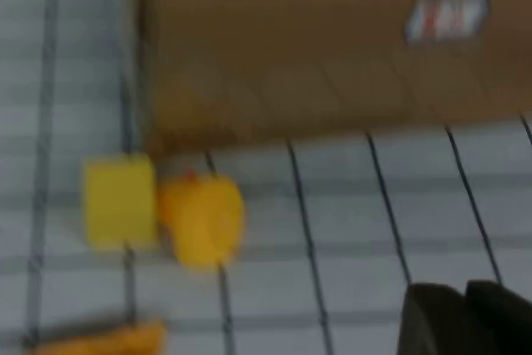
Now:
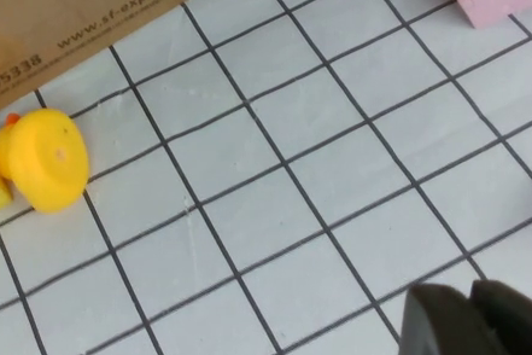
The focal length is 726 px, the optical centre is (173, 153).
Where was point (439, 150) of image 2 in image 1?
out of view
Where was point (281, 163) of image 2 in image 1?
hidden
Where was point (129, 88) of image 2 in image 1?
[296, 194]
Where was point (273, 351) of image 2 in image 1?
out of view
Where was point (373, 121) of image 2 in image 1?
hidden
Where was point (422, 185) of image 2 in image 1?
out of view
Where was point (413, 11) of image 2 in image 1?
out of view
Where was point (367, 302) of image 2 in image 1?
out of view
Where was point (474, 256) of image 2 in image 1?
out of view
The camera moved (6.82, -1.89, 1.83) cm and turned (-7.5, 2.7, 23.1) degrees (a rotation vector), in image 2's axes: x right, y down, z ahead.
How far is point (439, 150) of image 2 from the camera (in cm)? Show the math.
Match in image 1: out of view, so can't triangulate
Depth ≈ 35.8 cm
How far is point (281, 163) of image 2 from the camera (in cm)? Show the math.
Match in image 1: hidden, so can't triangulate
Depth ≈ 36.6 cm
